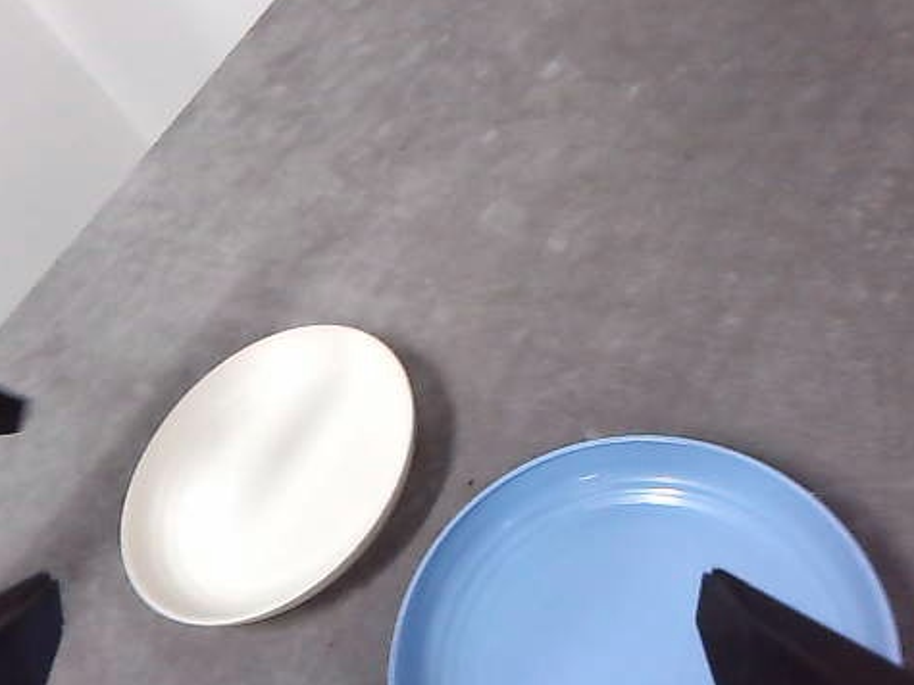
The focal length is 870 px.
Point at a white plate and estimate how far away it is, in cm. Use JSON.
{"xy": [268, 480], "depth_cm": 52.1}
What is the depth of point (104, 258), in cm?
78.8
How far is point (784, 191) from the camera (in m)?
0.467
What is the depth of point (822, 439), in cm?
38.0
